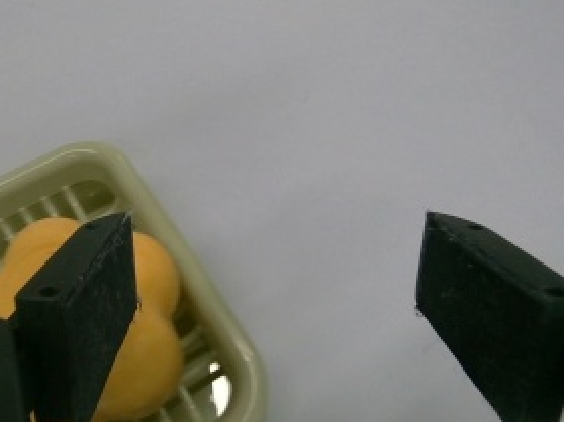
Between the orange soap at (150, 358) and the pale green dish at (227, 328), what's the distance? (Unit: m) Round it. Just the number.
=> 0.03
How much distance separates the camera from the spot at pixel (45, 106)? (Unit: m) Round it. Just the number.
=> 0.21
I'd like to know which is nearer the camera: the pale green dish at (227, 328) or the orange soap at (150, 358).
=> orange soap
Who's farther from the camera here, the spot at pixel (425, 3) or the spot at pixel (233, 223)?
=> spot at pixel (425, 3)
